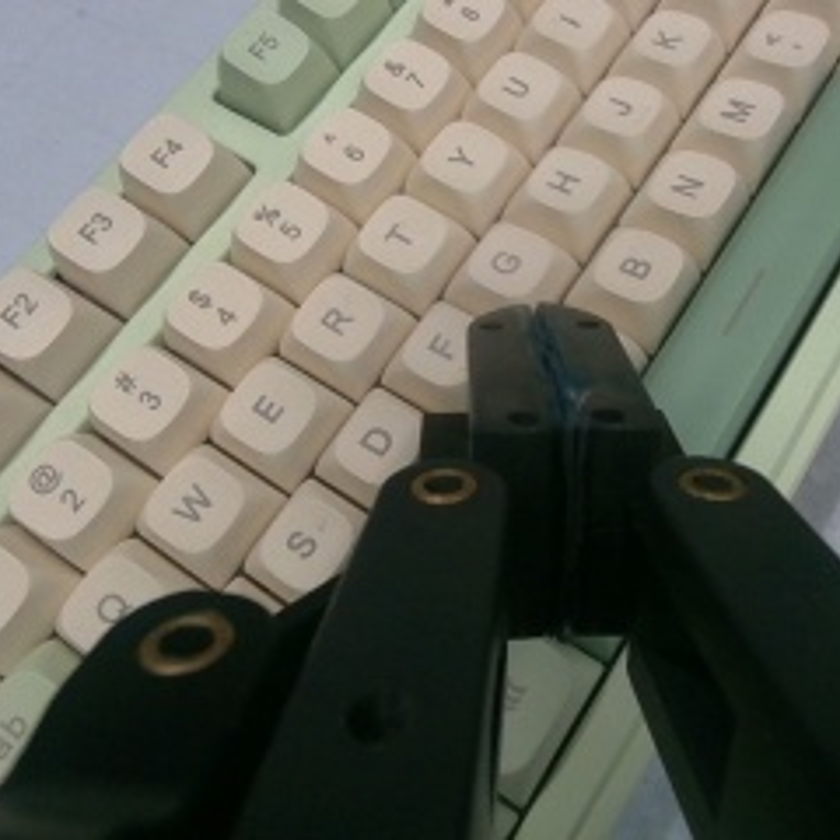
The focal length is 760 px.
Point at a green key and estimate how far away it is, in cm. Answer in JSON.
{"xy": [278, 71], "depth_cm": 14.3}
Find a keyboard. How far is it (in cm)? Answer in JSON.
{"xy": [677, 166], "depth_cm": 13.3}
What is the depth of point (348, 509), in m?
0.12
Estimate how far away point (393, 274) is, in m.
0.13
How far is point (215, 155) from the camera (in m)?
0.14
